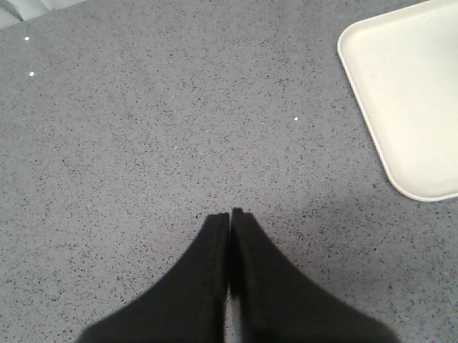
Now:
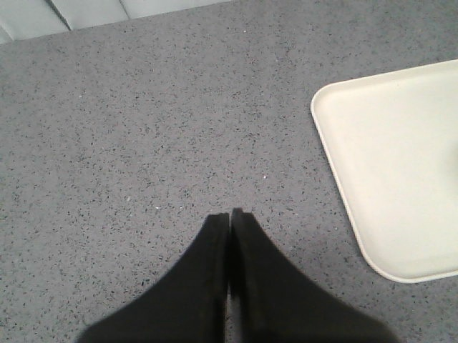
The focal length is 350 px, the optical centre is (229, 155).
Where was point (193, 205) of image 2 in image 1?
[233, 149]
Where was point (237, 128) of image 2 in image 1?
[268, 75]
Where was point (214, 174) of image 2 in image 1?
[249, 119]
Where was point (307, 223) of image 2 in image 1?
[337, 157]
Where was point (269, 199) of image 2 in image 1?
[301, 139]
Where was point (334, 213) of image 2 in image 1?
[363, 146]
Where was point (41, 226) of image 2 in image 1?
[105, 176]
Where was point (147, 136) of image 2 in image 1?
[185, 90]
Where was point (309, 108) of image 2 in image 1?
[336, 49]
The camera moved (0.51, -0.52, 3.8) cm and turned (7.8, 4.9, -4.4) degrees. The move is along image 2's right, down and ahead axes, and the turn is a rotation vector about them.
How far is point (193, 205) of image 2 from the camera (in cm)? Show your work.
Same point in image 1: (233, 149)
Lens distortion: small
With the camera's turn undone = (233, 149) rotated by (-7.8, -4.9, 4.4) degrees = (202, 196)
Shift in x = 202 - 193 = 9 px, too small to triangulate
Depth ≈ 35.7 cm
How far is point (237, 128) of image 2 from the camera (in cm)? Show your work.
Same point in image 1: (268, 75)
Lens distortion: small
With the camera's turn undone = (268, 75) rotated by (-7.8, -4.9, 4.4) degrees = (241, 126)
Shift in x = 241 - 237 = 4 px, too small to triangulate
Depth ≈ 40.1 cm
